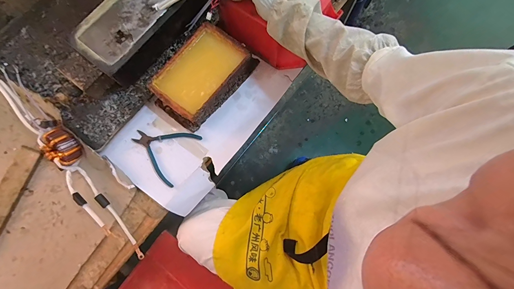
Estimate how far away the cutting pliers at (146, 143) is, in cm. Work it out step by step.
Edge pixels: (131, 139), (201, 137)
Real size across the view ≈ 15.8 cm
Apparent size = √((201 − 131)² + (139 − 137)²) = 70 px
Focal length ≈ 260 px
Distance = focal length × real size ÷ apparent size = 260 × 15.8 ÷ 70 = 58.7 cm
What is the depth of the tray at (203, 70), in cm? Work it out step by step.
Edge pixels: (235, 40), (167, 113)
Real size across the view ≈ 22.6 cm
Apparent size = √((235 − 167)² + (113 − 40)²) = 100 px
Distance = focal length × real size ÷ apparent size = 260 × 22.6 ÷ 100 = 58.8 cm
